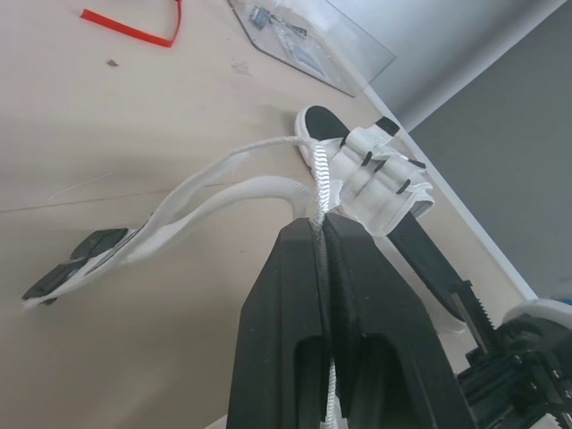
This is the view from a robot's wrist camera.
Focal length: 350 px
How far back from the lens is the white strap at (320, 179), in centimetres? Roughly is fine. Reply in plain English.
9 centimetres from the camera.

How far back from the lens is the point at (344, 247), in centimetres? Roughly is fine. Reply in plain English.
7 centimetres from the camera.

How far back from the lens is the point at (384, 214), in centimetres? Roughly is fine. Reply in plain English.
32 centimetres from the camera.

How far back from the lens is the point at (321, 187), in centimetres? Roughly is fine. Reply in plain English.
9 centimetres from the camera.

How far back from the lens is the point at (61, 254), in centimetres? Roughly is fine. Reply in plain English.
16 centimetres from the camera.

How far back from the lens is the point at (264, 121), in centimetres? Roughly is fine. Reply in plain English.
37 centimetres from the camera.

